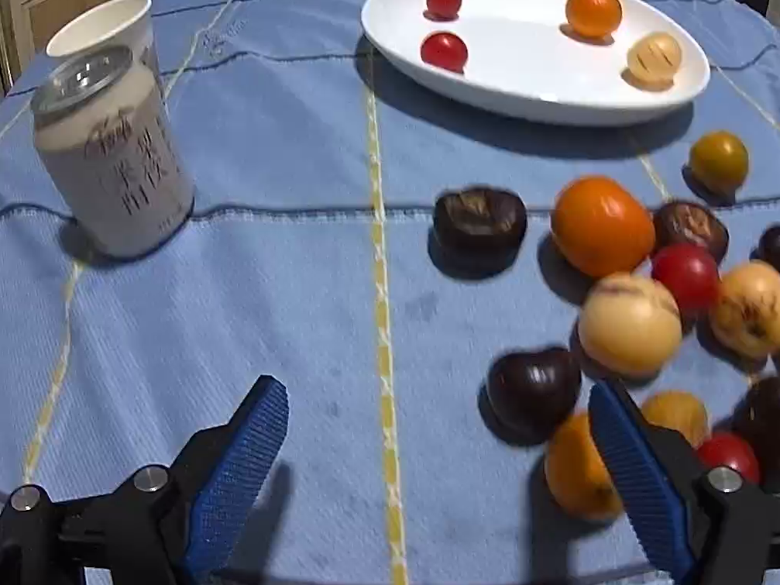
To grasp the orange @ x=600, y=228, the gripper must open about 1.7 inches.
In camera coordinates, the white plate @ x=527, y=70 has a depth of 12.1 inches.
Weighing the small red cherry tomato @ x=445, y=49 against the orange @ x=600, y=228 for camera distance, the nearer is the orange.
